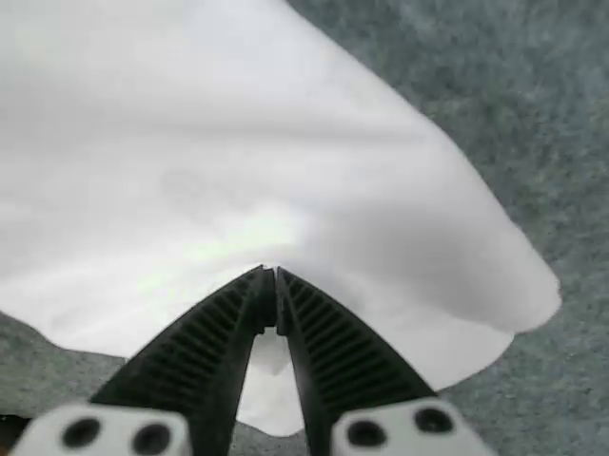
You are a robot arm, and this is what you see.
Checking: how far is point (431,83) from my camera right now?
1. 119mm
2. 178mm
1.

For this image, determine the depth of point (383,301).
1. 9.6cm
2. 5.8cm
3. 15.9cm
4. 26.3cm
3.

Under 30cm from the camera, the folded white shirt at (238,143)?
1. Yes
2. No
1.

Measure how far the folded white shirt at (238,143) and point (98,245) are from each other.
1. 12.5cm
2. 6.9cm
2.

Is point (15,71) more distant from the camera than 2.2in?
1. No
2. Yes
2.

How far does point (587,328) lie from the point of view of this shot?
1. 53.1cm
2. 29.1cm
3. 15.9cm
3.

